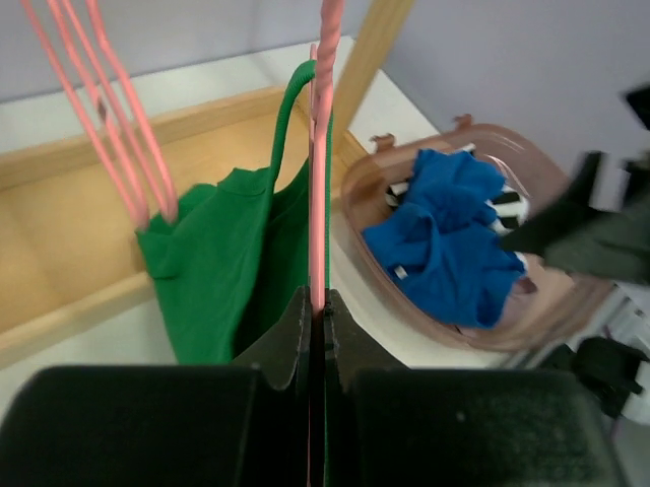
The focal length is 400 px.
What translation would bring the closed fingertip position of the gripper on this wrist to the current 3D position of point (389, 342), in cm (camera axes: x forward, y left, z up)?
(40.6, -9.0, -11.4)

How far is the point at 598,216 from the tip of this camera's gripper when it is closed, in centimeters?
22.9

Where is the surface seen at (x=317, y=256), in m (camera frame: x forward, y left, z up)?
(0.128, 0.003, -0.003)

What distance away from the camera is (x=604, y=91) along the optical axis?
2.051 feet

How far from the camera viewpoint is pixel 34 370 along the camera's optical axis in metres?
0.422

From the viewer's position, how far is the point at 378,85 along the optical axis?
837 millimetres

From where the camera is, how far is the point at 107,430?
0.031m

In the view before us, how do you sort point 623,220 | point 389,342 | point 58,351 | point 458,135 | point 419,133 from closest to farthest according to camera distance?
point 623,220 → point 58,351 → point 389,342 → point 458,135 → point 419,133

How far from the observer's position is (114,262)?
50.0 cm

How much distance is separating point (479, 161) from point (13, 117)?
67.7cm

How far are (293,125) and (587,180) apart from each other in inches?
19.31

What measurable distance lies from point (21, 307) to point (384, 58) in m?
0.537

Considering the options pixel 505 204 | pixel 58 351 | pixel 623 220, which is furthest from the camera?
pixel 505 204

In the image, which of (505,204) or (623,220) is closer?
(623,220)

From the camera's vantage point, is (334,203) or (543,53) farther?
(543,53)

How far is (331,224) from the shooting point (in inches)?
24.56

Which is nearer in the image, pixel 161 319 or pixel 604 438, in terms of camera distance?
pixel 604 438

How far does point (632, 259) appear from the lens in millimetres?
258

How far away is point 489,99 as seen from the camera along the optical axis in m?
0.781

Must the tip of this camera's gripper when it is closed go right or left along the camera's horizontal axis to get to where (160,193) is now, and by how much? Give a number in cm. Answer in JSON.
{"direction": "left", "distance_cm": 23.2}

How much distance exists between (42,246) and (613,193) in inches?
34.18

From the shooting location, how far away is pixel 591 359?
48.3 cm

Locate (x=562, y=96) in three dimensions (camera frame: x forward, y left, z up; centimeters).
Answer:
(67.6, -40.7, 26.0)

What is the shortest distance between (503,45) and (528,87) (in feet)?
0.302

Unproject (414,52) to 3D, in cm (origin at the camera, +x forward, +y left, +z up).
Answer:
(87.2, -19.6, 43.3)

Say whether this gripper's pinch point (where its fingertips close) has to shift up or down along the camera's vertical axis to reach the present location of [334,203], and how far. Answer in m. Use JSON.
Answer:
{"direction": "up", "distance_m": 0.087}

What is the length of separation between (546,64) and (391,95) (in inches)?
11.42
